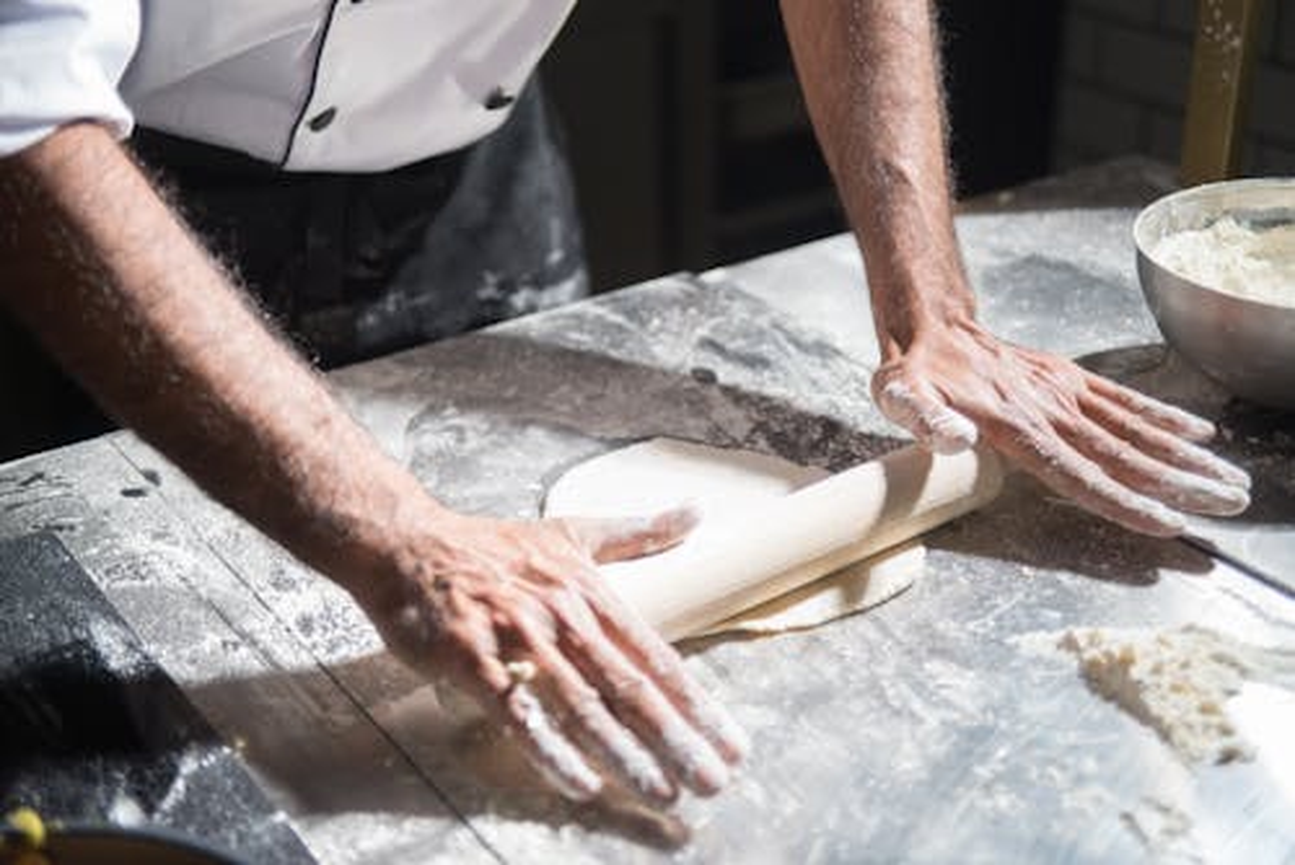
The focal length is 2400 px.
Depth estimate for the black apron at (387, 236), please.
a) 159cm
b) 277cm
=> a)
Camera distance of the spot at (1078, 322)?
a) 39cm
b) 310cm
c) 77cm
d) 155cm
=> d)
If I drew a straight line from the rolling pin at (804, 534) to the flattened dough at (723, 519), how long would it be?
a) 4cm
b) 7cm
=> a)
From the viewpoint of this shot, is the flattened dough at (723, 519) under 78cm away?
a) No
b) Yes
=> a)
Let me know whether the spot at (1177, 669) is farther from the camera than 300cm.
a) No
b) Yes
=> a)
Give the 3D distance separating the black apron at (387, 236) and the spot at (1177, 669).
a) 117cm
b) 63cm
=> b)
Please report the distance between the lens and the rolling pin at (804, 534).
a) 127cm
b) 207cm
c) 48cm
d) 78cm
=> a)
